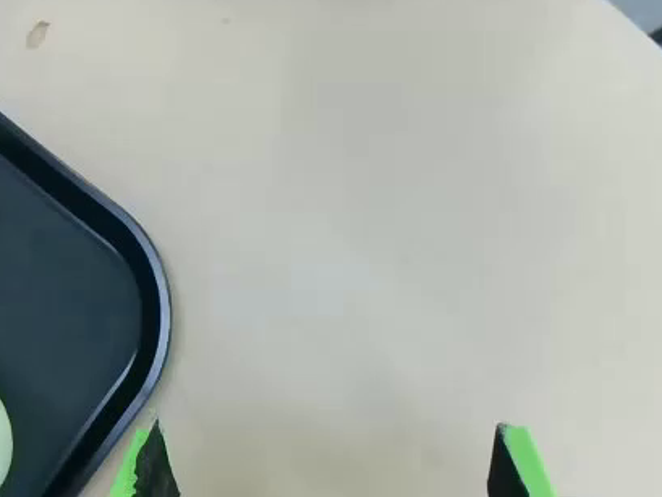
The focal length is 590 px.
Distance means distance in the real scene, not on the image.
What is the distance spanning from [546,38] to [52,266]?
279 mm

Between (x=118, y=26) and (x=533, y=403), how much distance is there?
0.27 metres

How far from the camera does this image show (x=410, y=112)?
277 mm

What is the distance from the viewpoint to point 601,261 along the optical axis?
0.905 feet

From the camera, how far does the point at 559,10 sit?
30.5 centimetres

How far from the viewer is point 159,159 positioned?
0.839 ft

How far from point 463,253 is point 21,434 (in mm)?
215

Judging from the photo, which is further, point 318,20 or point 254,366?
point 318,20

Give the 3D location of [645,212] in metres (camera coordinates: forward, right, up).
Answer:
(0.285, 0.169, 0.021)

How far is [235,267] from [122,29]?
13.3 centimetres

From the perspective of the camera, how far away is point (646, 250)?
0.28 metres

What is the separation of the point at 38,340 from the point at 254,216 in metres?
0.11

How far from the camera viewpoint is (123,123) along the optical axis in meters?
0.26

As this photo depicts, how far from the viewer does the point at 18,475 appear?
8.54 inches

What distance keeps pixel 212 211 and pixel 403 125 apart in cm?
9.8

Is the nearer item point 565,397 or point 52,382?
point 52,382

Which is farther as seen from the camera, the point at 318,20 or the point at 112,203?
the point at 318,20

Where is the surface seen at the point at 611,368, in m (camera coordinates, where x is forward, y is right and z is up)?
(0.266, 0.140, -0.058)

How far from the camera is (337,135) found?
0.27 metres

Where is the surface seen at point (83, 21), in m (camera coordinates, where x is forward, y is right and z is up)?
(0.264, -0.124, 0.116)

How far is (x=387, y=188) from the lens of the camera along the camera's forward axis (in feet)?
0.88
